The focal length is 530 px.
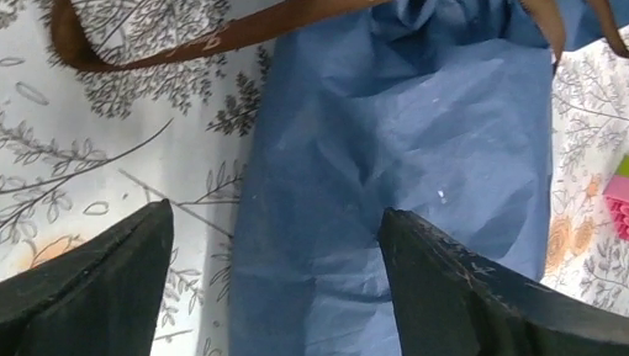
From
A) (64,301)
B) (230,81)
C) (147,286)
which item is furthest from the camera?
(230,81)

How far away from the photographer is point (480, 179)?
154 mm

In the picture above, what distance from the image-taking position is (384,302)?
16.2 cm

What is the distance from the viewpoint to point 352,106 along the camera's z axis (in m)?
0.141

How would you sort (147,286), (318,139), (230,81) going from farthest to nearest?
(230,81) → (318,139) → (147,286)

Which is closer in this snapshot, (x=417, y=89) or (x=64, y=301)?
(x=64, y=301)

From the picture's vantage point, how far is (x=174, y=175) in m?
0.170

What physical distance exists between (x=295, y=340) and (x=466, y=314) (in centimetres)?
8.7

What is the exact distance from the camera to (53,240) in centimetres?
15.0

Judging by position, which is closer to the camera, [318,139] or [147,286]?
[147,286]

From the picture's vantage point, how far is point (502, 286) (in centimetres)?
9.0

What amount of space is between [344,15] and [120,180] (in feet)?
0.270

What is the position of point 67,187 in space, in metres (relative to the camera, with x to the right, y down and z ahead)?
(-0.071, 0.003, 0.148)

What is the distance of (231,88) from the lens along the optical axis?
0.175 m

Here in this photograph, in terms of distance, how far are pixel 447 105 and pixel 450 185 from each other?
23mm

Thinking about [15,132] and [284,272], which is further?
[284,272]

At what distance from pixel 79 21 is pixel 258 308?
9.9 centimetres

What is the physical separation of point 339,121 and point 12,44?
87 mm

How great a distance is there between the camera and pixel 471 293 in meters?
0.086

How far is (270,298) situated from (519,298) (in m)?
0.094

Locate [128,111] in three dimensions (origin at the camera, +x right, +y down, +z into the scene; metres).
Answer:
(-0.055, -0.020, 0.154)

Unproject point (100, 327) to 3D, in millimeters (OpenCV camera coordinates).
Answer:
(-38, 26, 93)

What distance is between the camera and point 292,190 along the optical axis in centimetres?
15.3
